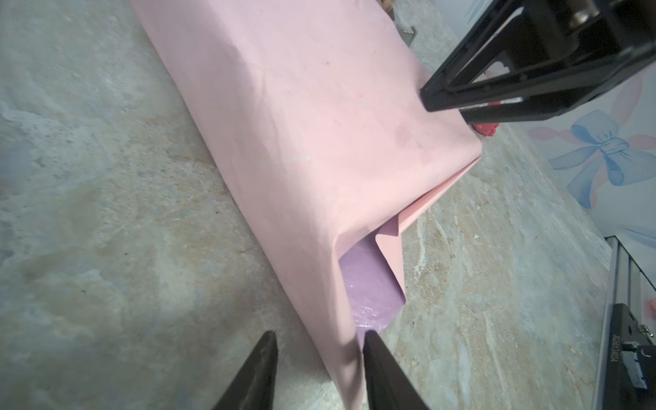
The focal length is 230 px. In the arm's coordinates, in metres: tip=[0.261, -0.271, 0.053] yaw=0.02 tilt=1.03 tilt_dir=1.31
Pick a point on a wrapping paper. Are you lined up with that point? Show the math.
Wrapping paper: at (299, 79)
Going straight down, the gripper lands at: (323, 338)
Gap right in the image ≈ -0.028 m
Gap up in the image ≈ 0.091 m
Image right, in the arm's axes = (cos(yaw), sin(yaw)) = (cos(0.02), sin(0.02)) = (1.000, 0.020)
Image up, in the arm's axes = (-sin(yaw), cos(yaw)) = (-0.020, 1.000)
Move = gap right · image right + gap up · image up = -0.028 · (1.000, 0.020) + 0.091 · (-0.020, 1.000) = (-0.030, 0.090) m
New position = tip + move = (0.261, -0.271) + (-0.030, 0.090) = (0.231, -0.181) m
Distance to move = √((-0.030)² + 0.090²) = 0.095 m
Lined up (within 0.02 m)? 0.095 ≥ 0.02, so no
